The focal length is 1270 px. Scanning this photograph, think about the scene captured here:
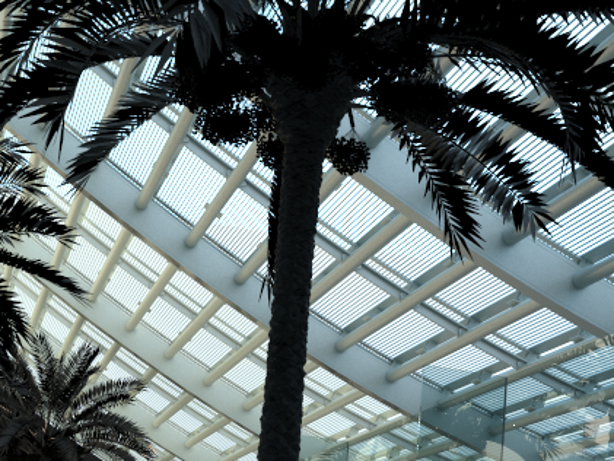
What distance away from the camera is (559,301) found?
14501mm

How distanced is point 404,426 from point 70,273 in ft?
57.4

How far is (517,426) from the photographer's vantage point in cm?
706

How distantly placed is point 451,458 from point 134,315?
17.8m

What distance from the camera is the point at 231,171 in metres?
17.2

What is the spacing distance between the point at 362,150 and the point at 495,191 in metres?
1.56

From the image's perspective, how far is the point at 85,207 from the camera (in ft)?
73.7

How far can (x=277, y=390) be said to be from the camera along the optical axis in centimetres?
745

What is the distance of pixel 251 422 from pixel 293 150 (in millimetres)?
18220

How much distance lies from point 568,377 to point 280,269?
1.95 metres

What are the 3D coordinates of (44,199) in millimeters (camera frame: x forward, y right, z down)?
(22686, -4689, -548)

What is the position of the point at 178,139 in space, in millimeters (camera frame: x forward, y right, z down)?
(16999, -1705, -1183)

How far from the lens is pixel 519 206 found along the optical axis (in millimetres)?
9838

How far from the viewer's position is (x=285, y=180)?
793 cm

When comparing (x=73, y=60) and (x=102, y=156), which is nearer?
(x=73, y=60)

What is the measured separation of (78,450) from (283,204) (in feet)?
61.2

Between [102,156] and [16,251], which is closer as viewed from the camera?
[102,156]

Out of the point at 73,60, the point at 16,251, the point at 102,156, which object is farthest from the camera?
the point at 16,251

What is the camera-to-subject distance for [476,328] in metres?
17.0

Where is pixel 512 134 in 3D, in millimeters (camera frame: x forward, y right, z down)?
(12674, 1981, -898)

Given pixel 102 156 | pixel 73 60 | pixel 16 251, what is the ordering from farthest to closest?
pixel 16 251
pixel 102 156
pixel 73 60

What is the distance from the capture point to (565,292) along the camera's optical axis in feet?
47.8
